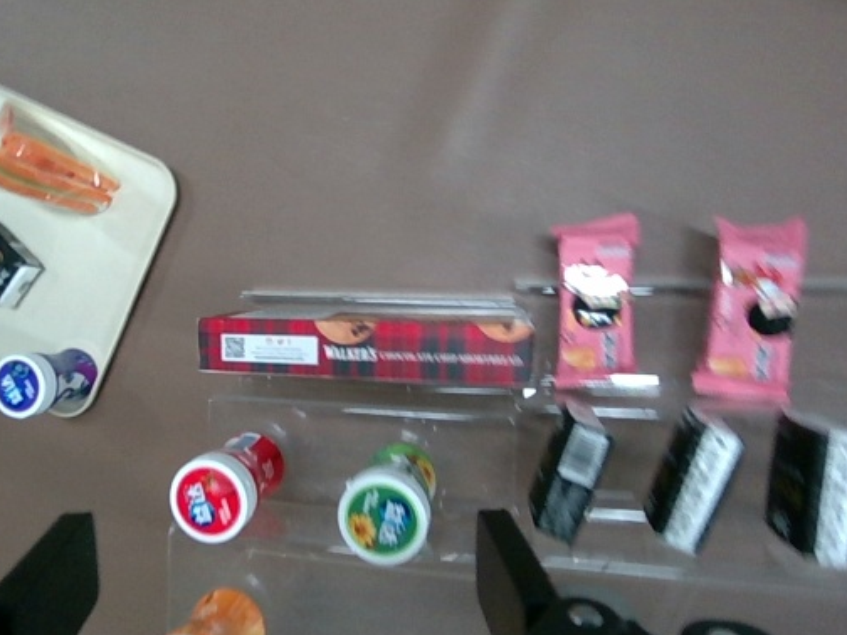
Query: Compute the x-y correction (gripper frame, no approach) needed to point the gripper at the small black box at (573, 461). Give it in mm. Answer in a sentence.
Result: The gripper should go 152 millimetres to the right and 75 millimetres down.
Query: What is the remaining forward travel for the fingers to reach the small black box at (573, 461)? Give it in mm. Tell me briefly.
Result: Roughly 223 millimetres.
